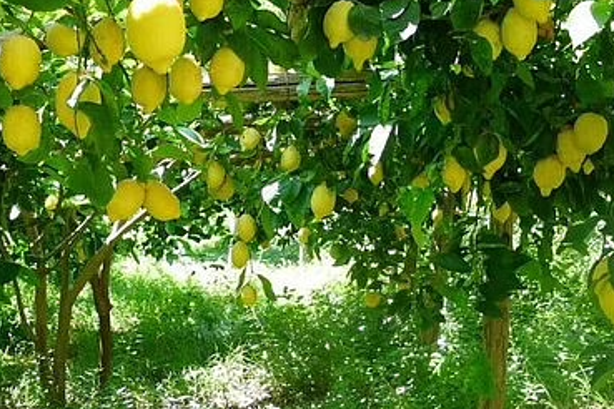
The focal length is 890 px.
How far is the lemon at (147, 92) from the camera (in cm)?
113.6
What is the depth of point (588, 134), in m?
1.979
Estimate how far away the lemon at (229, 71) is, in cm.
131.0
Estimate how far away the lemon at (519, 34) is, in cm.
163.1
